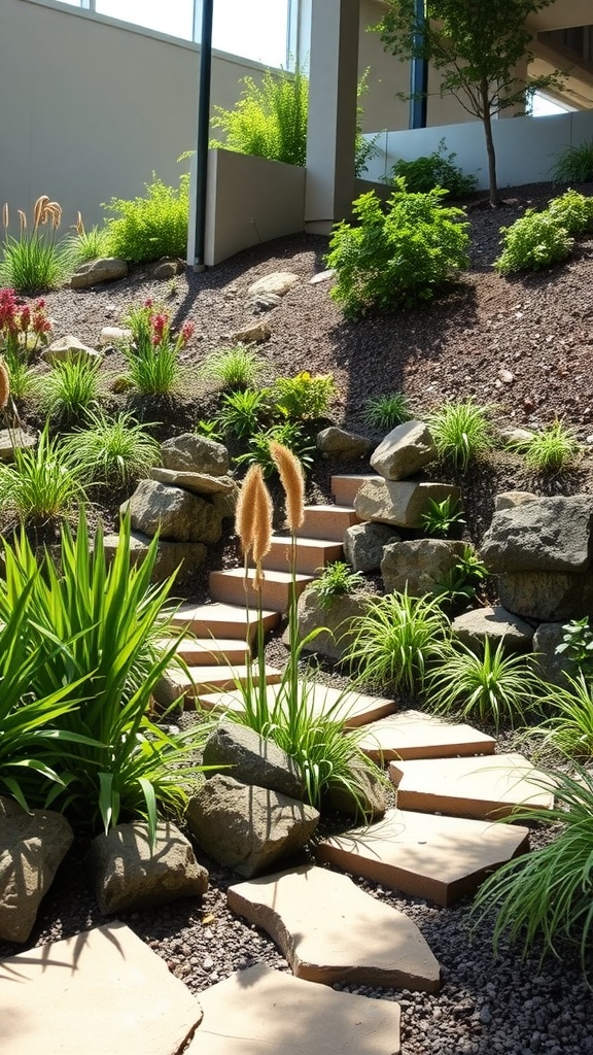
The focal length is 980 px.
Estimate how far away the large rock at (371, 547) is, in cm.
545.7
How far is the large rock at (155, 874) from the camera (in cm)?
283.0
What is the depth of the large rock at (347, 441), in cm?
642.2
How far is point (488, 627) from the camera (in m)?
4.637
